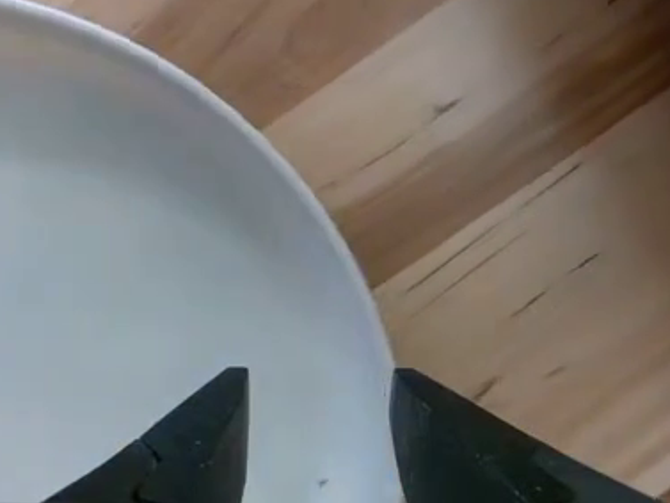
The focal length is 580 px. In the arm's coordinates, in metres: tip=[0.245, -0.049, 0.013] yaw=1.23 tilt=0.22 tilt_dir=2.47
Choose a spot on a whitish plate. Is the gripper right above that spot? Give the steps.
Whitish plate: at (16, 237)
Where the gripper would land: (313, 363)
Error right in the picture ≈ -0.069 m
Error up in the picture ≈ 0.029 m
Picture right, in the arm's axes = (cos(yaw), sin(yaw)) = (cos(1.23), sin(1.23)) = (0.334, 0.942)
Picture up, in the arm's axes = (-sin(yaw), cos(yaw)) = (-0.942, 0.334)
Move = error right × picture right + error up × picture up = -0.069 × (0.334, 0.942) + 0.029 × (-0.942, 0.334) = (-0.050, -0.055) m
Goal = tip + move = (0.245, -0.049) + (-0.050, -0.055) = (0.195, -0.104) m
Length of the move = √((-0.050)² + (-0.055)²) = 0.074 m
Lined up (within 0.02 m)? 0.074 ≥ 0.02, so no
